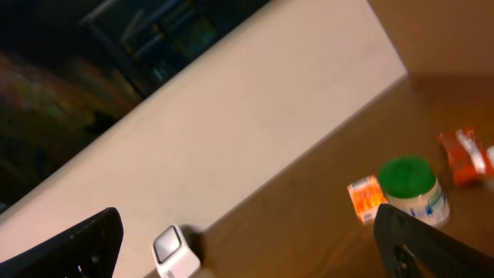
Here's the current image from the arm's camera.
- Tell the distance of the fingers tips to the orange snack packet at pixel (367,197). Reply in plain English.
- Estimated at 38.6 cm.
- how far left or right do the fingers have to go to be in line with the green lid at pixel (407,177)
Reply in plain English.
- My estimate is 21.6 cm to the right.
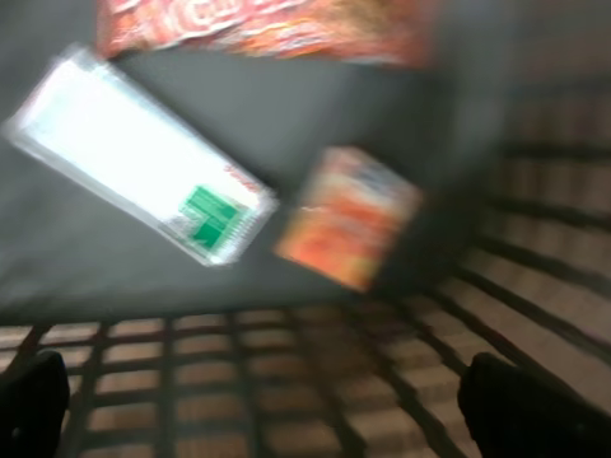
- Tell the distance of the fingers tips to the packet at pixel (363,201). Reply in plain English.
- Estimated at 16.4 cm.
